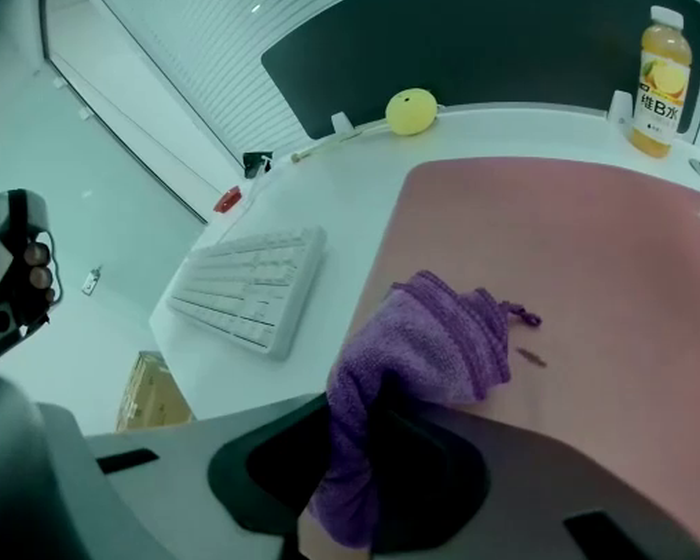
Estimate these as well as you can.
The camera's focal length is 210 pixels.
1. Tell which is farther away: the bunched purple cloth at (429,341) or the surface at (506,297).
the surface at (506,297)
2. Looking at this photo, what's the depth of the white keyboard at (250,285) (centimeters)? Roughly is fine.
21 centimeters
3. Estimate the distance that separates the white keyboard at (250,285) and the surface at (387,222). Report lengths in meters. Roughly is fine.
0.16 meters
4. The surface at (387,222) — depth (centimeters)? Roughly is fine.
21 centimeters
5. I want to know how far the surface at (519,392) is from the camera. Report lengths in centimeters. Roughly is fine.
9 centimeters
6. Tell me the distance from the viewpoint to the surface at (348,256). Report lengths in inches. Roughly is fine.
8 inches
